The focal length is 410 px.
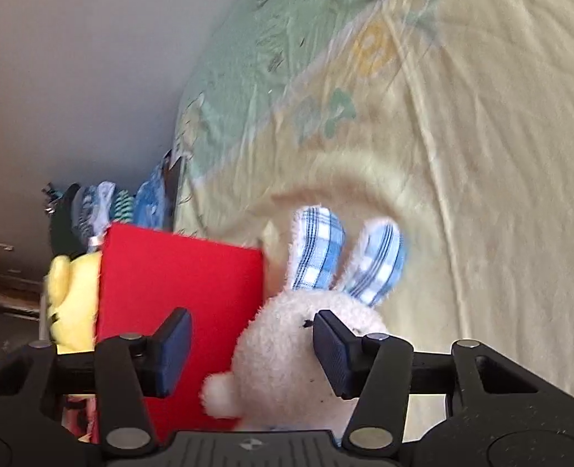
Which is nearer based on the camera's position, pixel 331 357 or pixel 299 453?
pixel 299 453

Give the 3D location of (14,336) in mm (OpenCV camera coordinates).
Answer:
(-2786, 1107, 3514)

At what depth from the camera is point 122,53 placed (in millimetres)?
641

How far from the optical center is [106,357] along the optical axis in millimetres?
83

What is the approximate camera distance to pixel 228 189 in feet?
1.444

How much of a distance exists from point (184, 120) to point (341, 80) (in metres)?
0.463

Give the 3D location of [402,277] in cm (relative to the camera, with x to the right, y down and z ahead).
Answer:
(5.8, 2.3, 20.5)

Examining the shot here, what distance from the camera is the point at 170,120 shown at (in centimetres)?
84.9

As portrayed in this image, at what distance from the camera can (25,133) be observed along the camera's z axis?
2.788ft

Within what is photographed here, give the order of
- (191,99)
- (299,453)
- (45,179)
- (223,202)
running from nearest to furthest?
1. (299,453)
2. (223,202)
3. (191,99)
4. (45,179)

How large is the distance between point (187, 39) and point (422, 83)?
0.538 metres

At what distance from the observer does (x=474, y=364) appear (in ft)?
0.265

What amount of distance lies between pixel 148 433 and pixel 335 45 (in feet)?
0.988

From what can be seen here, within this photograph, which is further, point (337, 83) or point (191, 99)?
point (191, 99)

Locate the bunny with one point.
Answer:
(287,356)

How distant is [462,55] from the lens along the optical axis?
0.184 meters

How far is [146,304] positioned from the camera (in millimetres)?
276

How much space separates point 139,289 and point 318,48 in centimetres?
23.5
